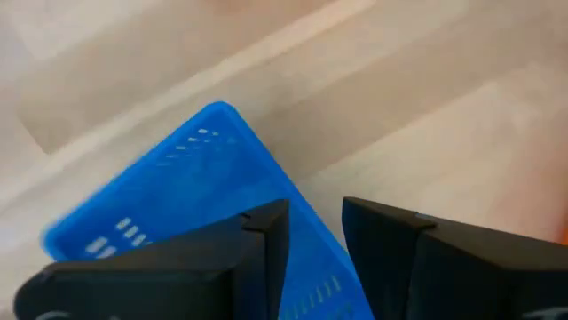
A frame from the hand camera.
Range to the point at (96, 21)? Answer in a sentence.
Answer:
The point at (96, 21) is at a depth of 14.0 centimetres.
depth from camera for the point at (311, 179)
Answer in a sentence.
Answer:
The z-distance from the camera to the point at (311, 179) is 17.0 centimetres.
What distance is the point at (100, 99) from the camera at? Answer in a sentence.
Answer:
From the viewpoint of this photo, the point at (100, 99) is 14.8 centimetres away.
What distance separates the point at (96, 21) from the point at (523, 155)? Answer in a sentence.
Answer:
As the crow flies, the point at (96, 21) to the point at (523, 155) is 25.6 centimetres.
